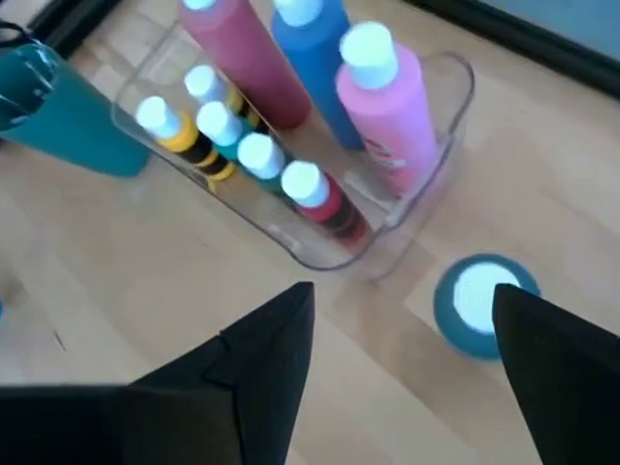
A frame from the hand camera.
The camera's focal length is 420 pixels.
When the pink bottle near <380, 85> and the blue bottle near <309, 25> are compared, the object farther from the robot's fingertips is the blue bottle.
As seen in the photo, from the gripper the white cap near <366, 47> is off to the left.
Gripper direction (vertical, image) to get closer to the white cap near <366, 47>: up.
